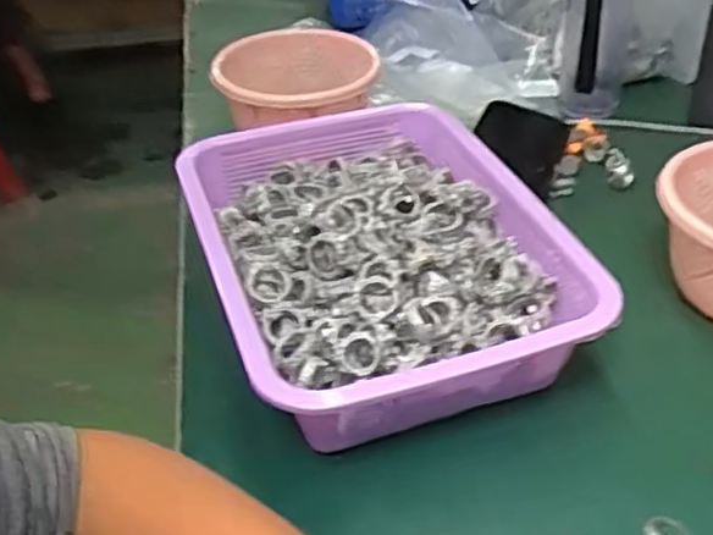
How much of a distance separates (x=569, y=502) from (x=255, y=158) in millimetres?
347

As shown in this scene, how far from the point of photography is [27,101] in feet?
7.901

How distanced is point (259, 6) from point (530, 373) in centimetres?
75.0

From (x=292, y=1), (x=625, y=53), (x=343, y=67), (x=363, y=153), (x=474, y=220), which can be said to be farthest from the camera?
(x=292, y=1)

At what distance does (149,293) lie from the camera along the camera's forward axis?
5.958ft

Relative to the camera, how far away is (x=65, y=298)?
1872 mm

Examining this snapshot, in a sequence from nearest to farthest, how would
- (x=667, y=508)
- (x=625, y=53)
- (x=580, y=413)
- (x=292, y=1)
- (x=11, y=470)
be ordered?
1. (x=11, y=470)
2. (x=667, y=508)
3. (x=580, y=413)
4. (x=625, y=53)
5. (x=292, y=1)

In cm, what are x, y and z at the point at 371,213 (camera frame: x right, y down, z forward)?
(1.1, -3.7, 56.6)

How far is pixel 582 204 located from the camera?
71.8 centimetres

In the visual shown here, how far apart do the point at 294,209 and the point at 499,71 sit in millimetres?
416

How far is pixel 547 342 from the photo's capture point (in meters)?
0.452

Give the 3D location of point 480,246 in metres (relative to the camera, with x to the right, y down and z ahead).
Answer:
(0.082, -0.014, 0.540)

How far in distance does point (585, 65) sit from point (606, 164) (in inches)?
5.74

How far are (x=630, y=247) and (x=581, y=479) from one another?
0.228 metres

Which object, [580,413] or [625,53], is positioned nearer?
[580,413]

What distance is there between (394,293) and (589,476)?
15.9 centimetres

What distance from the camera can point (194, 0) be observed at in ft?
3.623

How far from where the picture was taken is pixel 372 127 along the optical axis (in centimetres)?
66.8

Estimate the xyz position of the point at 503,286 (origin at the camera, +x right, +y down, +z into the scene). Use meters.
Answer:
(0.091, 0.012, 0.507)

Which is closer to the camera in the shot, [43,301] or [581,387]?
[581,387]

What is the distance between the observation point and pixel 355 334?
18.58 inches

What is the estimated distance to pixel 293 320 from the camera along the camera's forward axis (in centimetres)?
51.2

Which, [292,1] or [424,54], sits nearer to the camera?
[424,54]
